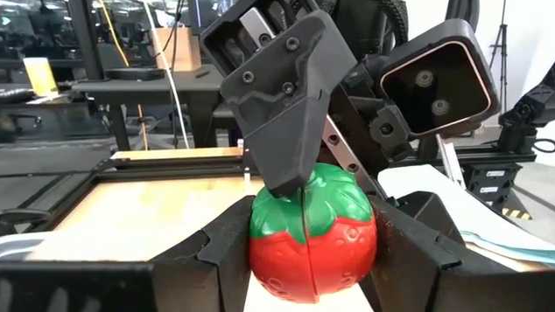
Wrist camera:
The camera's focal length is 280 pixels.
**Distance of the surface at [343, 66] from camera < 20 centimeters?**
yes

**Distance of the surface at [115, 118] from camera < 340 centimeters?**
yes

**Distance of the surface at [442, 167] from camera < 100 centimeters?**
yes

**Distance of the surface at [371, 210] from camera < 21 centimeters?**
yes

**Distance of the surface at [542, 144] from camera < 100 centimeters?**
yes

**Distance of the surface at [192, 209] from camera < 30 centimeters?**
no

